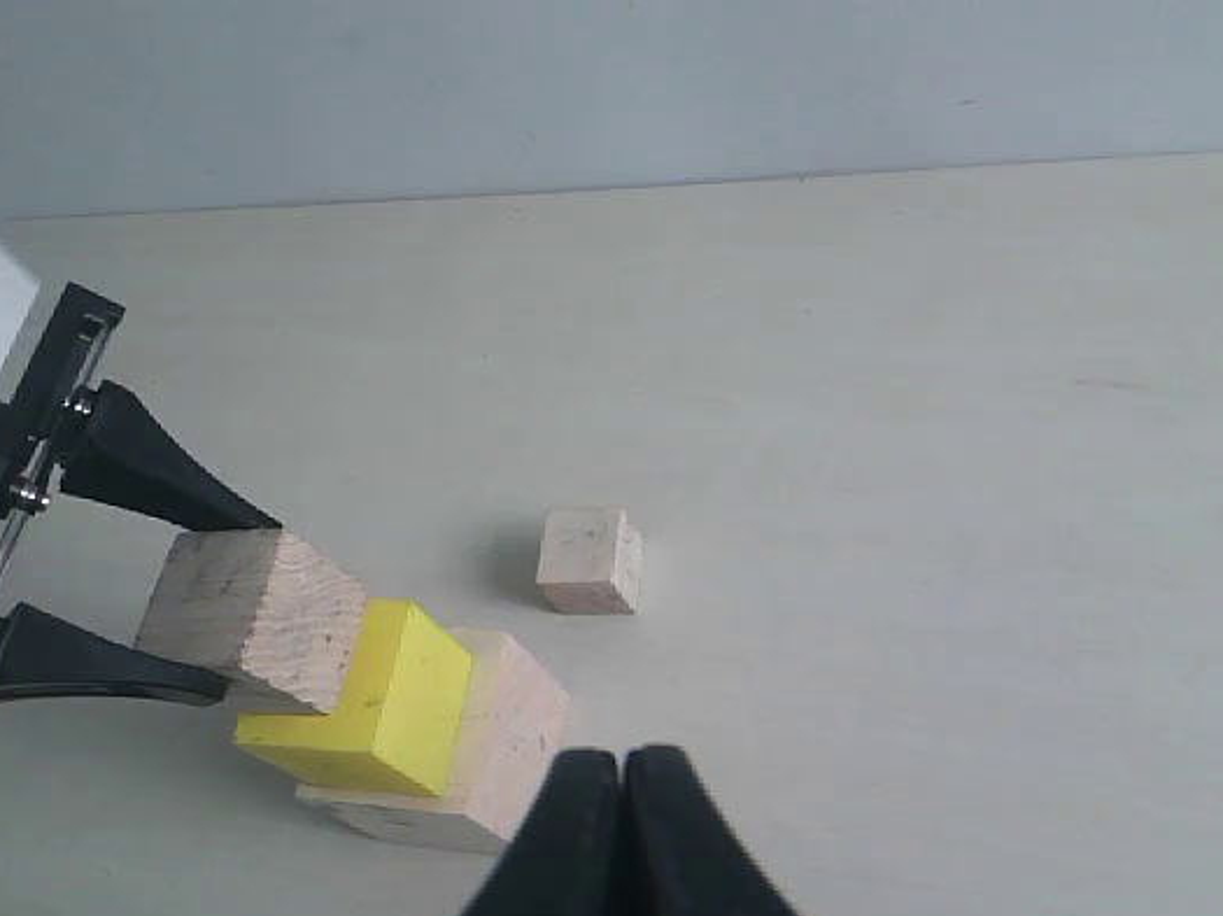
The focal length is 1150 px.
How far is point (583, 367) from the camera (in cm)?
65.2
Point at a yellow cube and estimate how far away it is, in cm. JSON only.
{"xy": [390, 733], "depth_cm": 42.1}
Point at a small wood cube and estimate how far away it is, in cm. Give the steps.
Position in the image: (255, 607)
Opposite edges: (161, 577), (352, 652)
Size in the image = sqrt((352 - 161)**2 + (652 - 577)**2) = 205 px
Actual size ~ 6.9 cm
Distance from the camera = focal length * actual size / size in the image = 1150 * 6.9 / 205 = 38.7 cm
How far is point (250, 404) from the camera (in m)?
0.73
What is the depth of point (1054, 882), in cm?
44.5
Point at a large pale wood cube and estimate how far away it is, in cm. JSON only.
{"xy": [509, 740], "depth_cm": 48.7}
